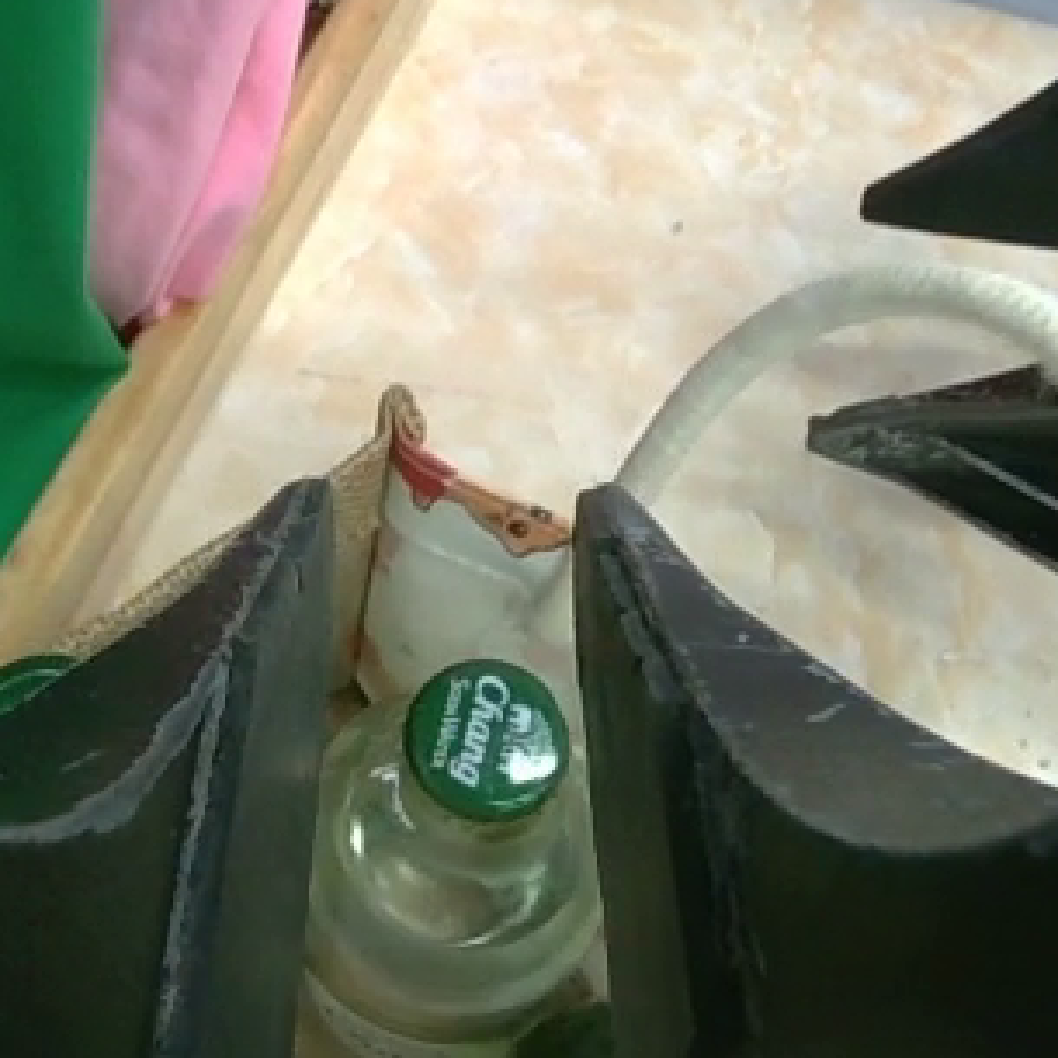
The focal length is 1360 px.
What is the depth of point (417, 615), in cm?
30.7
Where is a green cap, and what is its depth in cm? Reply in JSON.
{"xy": [487, 733], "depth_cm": 21.6}
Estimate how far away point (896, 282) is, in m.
0.199
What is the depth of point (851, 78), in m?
0.560
